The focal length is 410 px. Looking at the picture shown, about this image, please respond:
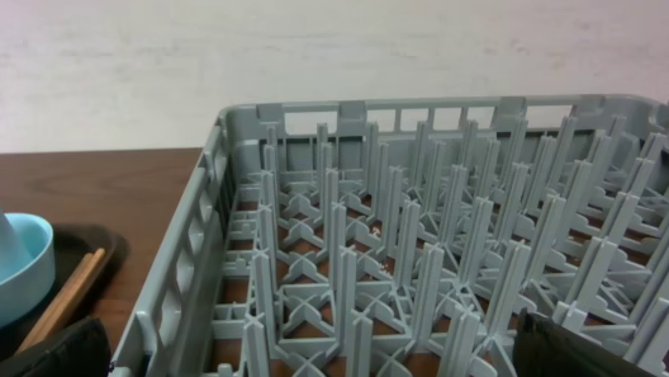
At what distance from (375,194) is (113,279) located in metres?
0.272

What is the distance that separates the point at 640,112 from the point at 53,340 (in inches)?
23.12

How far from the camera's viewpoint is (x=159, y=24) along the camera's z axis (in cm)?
51.4

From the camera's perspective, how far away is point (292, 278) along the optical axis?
1.109ft

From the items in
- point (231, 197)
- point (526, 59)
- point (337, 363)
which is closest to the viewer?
point (337, 363)

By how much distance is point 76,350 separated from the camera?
80mm

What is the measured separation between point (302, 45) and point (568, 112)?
0.349 meters

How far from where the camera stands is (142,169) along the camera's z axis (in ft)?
1.765

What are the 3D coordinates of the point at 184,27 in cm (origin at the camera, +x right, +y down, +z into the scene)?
(-19.3, -20.7, 51.9)

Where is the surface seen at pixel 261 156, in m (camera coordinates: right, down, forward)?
(-0.086, -0.037, 0.477)

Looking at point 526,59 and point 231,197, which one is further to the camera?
point 526,59

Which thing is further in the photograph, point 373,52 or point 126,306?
point 373,52

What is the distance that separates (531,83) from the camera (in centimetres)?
58.7

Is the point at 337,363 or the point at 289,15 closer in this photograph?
the point at 337,363

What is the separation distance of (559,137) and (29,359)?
1.647 feet

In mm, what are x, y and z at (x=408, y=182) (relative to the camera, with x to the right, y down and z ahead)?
(84, -7, 483)

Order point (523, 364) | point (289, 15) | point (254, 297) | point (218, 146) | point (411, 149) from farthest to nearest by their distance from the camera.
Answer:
1. point (289, 15)
2. point (411, 149)
3. point (218, 146)
4. point (254, 297)
5. point (523, 364)

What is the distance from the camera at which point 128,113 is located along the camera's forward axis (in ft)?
1.856

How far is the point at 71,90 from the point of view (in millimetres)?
544

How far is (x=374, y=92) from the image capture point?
22.72 inches

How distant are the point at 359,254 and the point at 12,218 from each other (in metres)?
0.311

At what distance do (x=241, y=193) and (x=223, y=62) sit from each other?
20.0 centimetres

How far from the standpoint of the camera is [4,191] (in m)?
0.483
